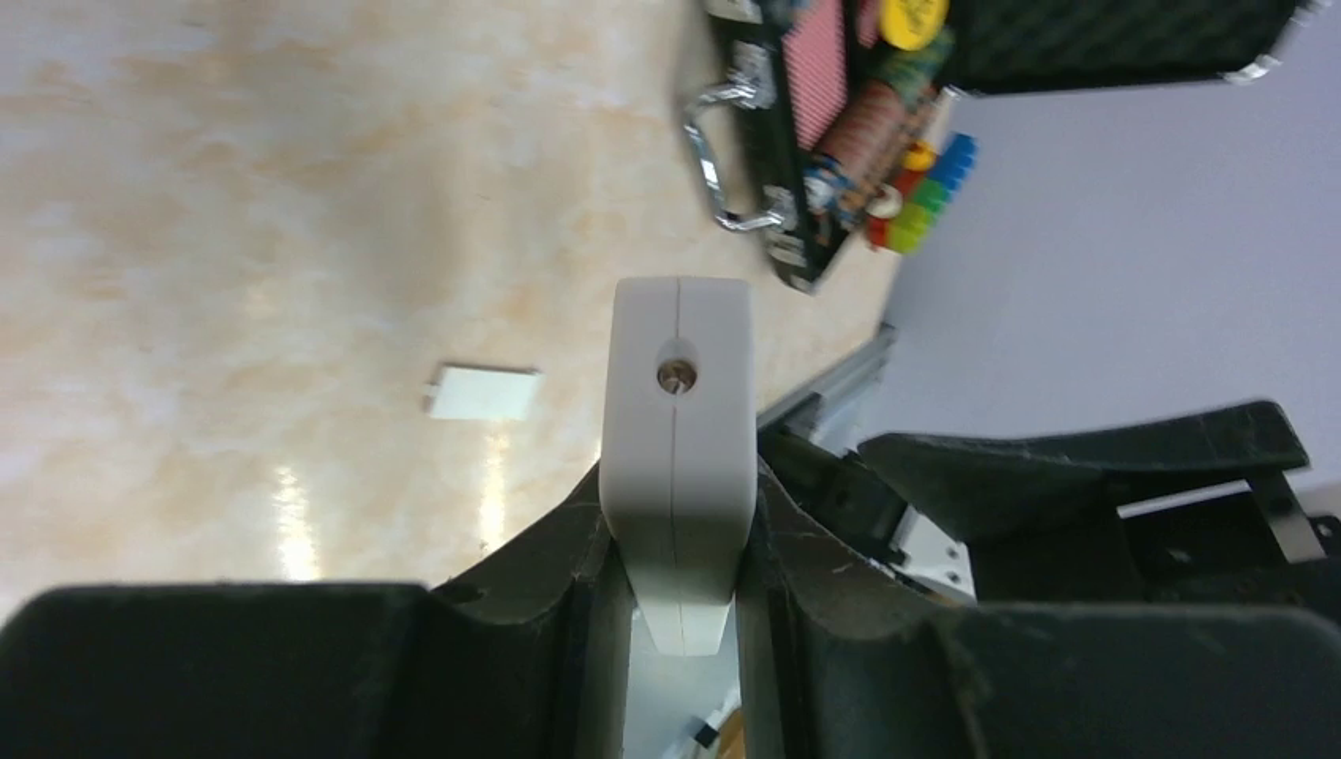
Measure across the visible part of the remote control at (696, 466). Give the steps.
Physical span ≈ 2.1 cm
Opposite edges: (601, 466), (755, 466)
Apparent span = 755 − 601 = 154 px
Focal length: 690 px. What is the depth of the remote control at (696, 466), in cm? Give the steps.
Depth = focal length × physical span ÷ apparent span = 690 × 2.1 ÷ 154 = 9.4 cm
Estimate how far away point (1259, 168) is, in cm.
60.7
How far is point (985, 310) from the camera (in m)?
0.791
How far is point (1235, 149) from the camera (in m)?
0.612
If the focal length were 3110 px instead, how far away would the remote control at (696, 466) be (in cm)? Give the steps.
Depth = focal length × physical span ÷ apparent span = 3110 × 2.1 ÷ 154 = 42.4 cm
